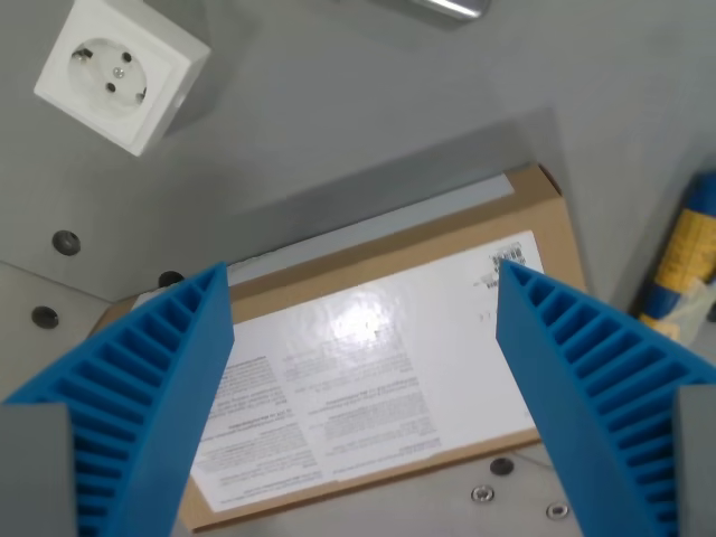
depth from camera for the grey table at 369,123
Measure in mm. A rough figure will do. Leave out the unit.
404
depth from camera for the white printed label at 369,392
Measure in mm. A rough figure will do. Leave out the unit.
412
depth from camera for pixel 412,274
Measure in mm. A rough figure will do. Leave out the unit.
379
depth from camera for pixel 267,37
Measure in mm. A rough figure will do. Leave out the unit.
383
